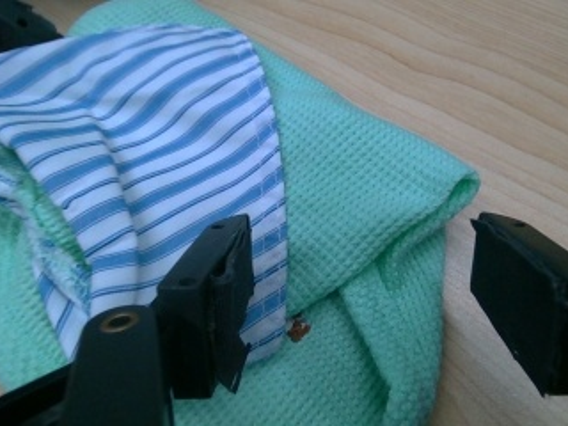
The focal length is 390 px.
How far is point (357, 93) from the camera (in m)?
0.160
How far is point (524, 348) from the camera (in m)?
0.075
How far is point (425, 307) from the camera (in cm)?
11.4
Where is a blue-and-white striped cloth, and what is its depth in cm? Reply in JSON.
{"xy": [130, 114], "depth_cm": 11.8}
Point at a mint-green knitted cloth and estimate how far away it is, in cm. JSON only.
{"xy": [378, 187], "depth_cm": 11.7}
